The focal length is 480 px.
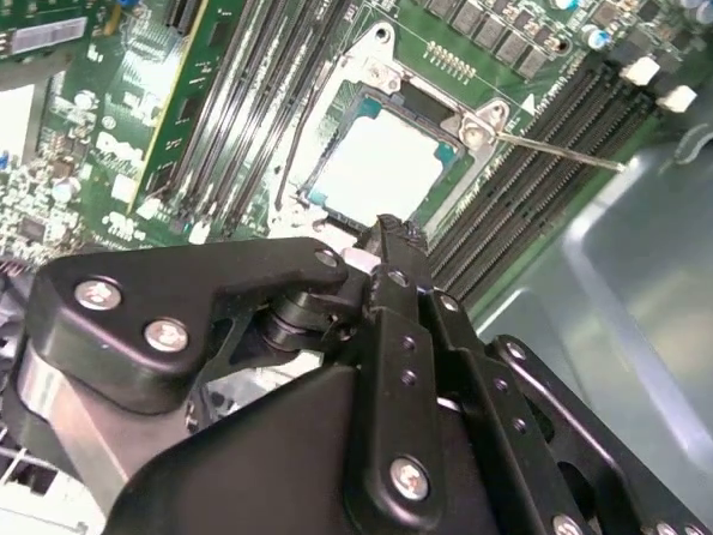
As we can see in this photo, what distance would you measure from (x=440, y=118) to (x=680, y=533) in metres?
0.159

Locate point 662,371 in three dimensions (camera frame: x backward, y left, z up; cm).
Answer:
(-15.4, -10.1, -3.4)

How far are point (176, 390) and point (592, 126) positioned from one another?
0.194 m

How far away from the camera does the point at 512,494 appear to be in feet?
0.232

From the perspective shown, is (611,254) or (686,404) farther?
(611,254)

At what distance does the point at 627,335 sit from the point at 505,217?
0.247 feet

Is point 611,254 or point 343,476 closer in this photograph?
point 343,476

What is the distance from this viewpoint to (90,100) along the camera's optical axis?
195 mm

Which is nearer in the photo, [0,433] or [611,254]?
[611,254]

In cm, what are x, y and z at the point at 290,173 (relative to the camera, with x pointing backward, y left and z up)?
(-21.2, 2.9, 4.2)

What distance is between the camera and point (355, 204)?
0.698 ft

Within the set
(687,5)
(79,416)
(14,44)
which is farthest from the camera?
(687,5)

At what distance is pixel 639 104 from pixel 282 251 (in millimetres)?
160

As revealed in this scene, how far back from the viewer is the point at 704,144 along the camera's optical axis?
0.179m

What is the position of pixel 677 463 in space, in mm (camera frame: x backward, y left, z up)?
(-136, -94, -57)

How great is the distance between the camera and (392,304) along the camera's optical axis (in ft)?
0.360

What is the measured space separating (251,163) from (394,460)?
0.560ft

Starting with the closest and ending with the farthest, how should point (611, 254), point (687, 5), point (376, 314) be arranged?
point (376, 314), point (687, 5), point (611, 254)

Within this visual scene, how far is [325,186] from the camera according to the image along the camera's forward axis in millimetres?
208

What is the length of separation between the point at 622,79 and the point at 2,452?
1.085ft

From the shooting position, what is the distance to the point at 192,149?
8.00 inches

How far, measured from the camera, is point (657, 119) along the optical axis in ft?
0.609

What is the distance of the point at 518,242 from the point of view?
22.8 cm
